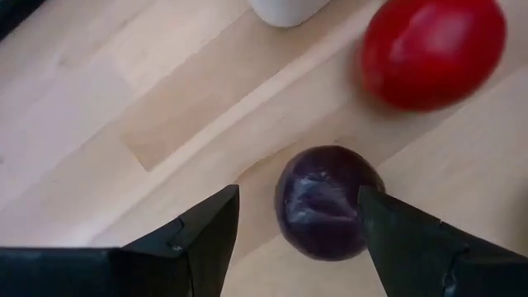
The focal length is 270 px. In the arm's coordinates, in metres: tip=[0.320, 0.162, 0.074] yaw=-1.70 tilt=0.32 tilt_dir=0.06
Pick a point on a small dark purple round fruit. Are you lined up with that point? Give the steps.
Small dark purple round fruit: at (318, 202)
Spot straight below the gripper: (289, 185)
Offset right in the image ≈ 0.014 m
Offset up in the image ≈ -0.009 m
Image right, in the arm's axes = (cos(yaw), sin(yaw)) = (cos(-1.70), sin(-1.70)) = (-0.129, -0.992)
Image up, in the arm's axes = (-sin(yaw), cos(yaw)) = (0.992, -0.129)
Move = offset right × image right + offset up × image up = 0.014 × (-0.129, -0.992) + (-0.009) × (0.992, -0.129) = (-0.011, -0.013) m
Target = tip + move = (0.320, 0.162) + (-0.011, -0.013) = (0.309, 0.149) m
Distance to move = √((-0.011)² + (-0.013)²) = 0.017 m
Lined up (within 0.02 m)? 0.017 < 0.02, so yes
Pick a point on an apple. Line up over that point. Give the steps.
Apple: at (433, 49)
Spot straight below the gripper: (289, 185)
Offset right in the image ≈ 0.068 m
Offset up in the image ≈ 0.066 m
Image right, in the arm's axes = (cos(yaw), sin(yaw)) = (cos(-1.70), sin(-1.70)) = (-0.129, -0.992)
Image up, in the arm's axes = (-sin(yaw), cos(yaw)) = (0.992, -0.129)
Move = offset right × image right + offset up × image up = 0.068 × (-0.129, -0.992) + 0.066 × (0.992, -0.129) = (0.057, -0.076) m
Target = tip + move = (0.320, 0.162) + (0.057, -0.076) = (0.377, 0.086) m
Distance to move = √(0.057² + (-0.076)²) = 0.095 m
Lined up before moving (within 0.02 m)? 0.095 ≥ 0.02, so no
